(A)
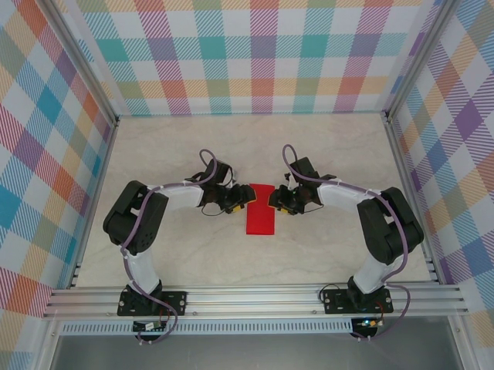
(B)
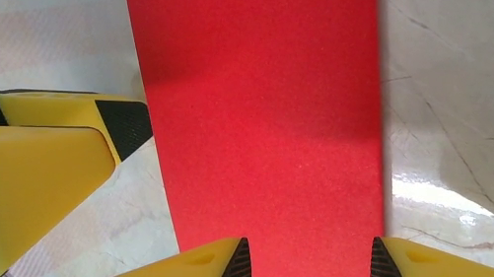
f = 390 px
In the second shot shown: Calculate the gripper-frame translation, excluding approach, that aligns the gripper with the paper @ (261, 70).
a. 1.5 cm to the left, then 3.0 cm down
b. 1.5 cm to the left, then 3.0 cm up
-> b.
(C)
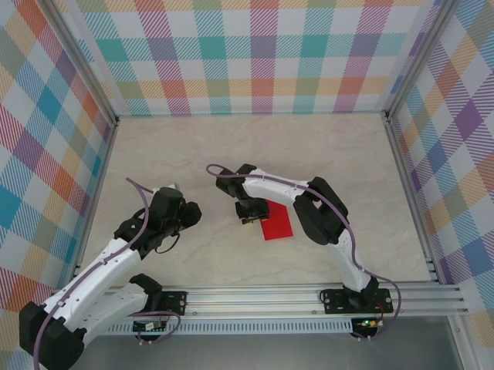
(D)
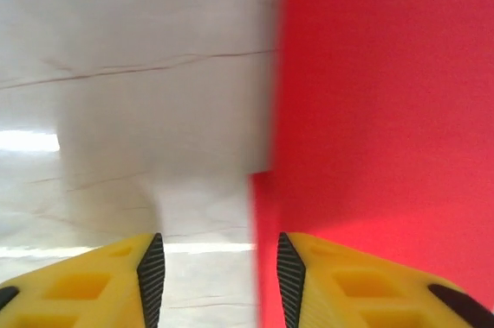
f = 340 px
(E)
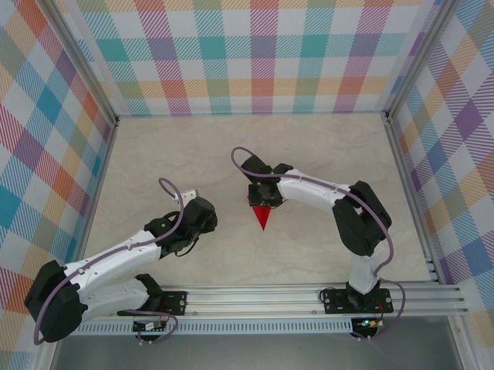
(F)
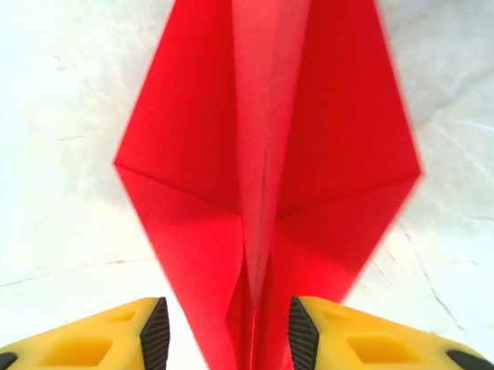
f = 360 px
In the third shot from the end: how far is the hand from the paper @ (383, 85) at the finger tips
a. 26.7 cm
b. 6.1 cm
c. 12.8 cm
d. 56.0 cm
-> b.
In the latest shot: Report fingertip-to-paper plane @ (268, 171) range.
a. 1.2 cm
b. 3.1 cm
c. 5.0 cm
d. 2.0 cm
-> c.
